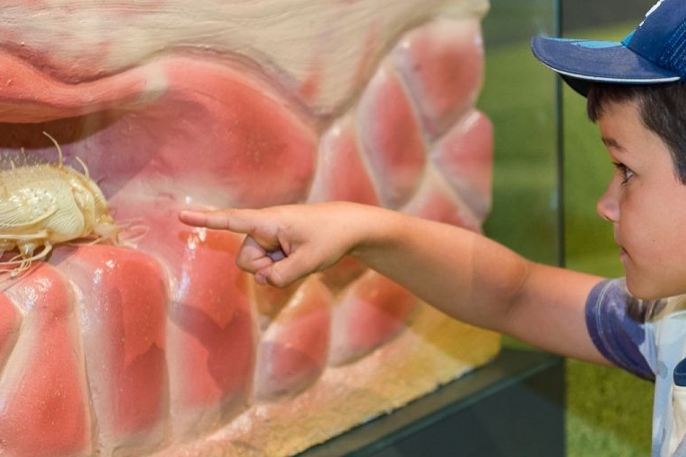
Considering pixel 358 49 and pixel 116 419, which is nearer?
pixel 116 419

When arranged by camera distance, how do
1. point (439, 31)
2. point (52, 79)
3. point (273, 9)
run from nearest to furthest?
point (52, 79)
point (273, 9)
point (439, 31)

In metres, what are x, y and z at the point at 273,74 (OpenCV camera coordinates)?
(-0.07, -0.15, 1.17)

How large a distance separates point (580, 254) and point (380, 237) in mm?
667

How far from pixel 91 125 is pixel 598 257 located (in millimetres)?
820

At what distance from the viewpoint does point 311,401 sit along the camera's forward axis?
4.03 feet

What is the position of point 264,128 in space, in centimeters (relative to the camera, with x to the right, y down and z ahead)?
(-8, -10, 116)

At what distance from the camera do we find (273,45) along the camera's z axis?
3.79ft

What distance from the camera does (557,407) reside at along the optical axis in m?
1.52

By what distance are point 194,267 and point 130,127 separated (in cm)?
14

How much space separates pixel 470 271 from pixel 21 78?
0.44 meters

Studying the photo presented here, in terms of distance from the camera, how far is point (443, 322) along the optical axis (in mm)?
1419

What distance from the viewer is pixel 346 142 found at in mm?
1270

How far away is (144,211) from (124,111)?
0.10 metres

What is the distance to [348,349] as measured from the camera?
128 cm

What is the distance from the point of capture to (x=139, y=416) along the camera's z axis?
1.04 meters

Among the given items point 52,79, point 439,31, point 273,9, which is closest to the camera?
point 52,79

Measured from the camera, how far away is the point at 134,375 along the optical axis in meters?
1.03

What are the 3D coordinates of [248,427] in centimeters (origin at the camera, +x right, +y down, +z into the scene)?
(-9, 20, 116)

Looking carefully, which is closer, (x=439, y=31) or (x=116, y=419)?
(x=116, y=419)

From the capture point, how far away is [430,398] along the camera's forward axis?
1.38 meters

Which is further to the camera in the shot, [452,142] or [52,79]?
[452,142]

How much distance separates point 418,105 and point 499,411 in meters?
0.39
